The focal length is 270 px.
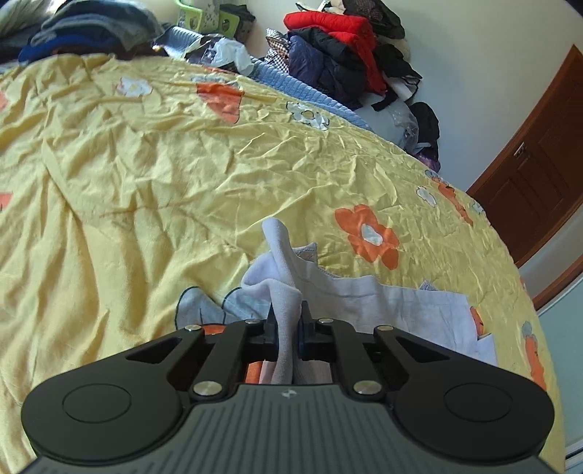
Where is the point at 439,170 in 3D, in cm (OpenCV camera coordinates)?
(116.5, -55.2, 181.3)

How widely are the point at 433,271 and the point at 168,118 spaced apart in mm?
400

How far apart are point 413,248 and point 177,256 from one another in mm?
303

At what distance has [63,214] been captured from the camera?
159 mm

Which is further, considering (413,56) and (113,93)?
(413,56)

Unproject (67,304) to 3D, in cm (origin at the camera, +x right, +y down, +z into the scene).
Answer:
(-13.9, 3.9, 12.7)

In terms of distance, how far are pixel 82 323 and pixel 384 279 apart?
27.4 centimetres

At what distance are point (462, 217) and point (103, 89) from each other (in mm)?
753

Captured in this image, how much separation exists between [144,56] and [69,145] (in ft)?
1.200

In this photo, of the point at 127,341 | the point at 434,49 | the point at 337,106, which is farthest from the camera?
the point at 434,49

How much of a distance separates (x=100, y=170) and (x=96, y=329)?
14.6cm

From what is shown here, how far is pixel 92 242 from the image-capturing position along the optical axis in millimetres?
160

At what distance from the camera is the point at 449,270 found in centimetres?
36.1

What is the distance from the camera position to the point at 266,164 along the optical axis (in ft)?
1.035

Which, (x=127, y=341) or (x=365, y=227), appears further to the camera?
(x=365, y=227)

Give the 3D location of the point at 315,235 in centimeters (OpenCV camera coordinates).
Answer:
(2.8, -0.7, 27.0)

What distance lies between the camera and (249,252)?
0.220 meters

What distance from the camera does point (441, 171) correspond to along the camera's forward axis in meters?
1.807

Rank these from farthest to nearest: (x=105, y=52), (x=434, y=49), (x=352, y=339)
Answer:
(x=434, y=49), (x=105, y=52), (x=352, y=339)

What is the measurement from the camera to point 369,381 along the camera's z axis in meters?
0.061

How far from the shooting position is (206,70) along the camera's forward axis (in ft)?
1.527

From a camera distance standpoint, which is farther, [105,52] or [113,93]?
[105,52]

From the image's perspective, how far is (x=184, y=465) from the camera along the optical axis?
1.38 inches
